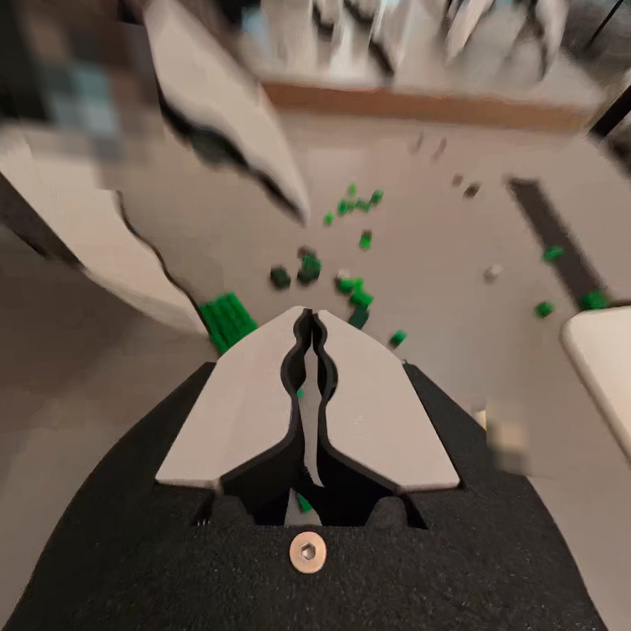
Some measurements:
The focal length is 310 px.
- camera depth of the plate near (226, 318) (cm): 22.8
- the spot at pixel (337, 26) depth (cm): 40.4
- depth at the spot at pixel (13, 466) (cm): 16.5
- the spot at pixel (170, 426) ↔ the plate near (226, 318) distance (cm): 16.0
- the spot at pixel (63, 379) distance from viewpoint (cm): 19.2
